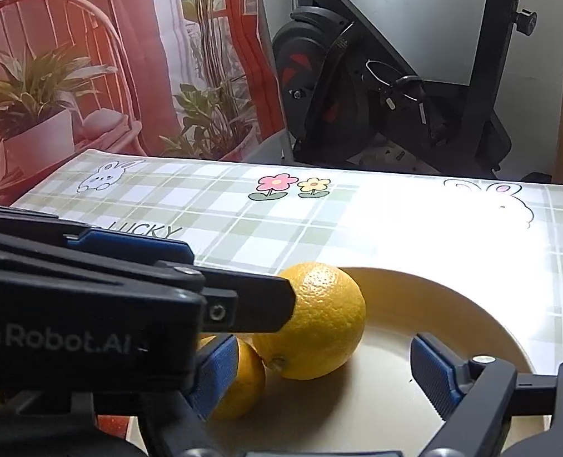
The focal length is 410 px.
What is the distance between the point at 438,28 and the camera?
42.19 inches

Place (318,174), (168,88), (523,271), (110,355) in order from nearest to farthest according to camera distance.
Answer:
(110,355)
(523,271)
(318,174)
(168,88)

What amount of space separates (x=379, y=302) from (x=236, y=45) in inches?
39.01

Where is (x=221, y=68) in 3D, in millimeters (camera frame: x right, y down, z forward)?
(-162, -416, 1018)

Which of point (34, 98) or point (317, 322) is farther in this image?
point (34, 98)

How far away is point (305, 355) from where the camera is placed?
183 millimetres

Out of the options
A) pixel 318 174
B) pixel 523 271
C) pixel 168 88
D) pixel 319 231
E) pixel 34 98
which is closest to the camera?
pixel 523 271

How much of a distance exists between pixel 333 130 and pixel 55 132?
810 millimetres

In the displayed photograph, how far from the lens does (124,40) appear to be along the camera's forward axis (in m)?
0.726

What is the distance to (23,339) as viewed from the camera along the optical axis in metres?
0.069

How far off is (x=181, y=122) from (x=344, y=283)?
822mm

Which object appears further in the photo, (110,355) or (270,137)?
(270,137)

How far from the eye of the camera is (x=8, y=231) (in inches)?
5.31

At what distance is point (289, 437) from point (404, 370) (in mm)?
69

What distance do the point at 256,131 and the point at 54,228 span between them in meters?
1.052

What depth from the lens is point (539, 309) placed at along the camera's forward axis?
0.697 ft

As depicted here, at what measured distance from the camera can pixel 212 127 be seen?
1021mm

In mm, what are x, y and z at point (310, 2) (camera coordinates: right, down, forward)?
(71, -646, 1060)

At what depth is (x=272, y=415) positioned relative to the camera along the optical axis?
0.196 m

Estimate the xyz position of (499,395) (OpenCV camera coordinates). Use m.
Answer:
(0.045, 0.035, 0.074)

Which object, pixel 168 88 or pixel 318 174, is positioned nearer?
pixel 318 174

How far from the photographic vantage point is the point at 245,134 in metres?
1.127

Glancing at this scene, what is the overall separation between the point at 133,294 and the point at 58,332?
0.019m
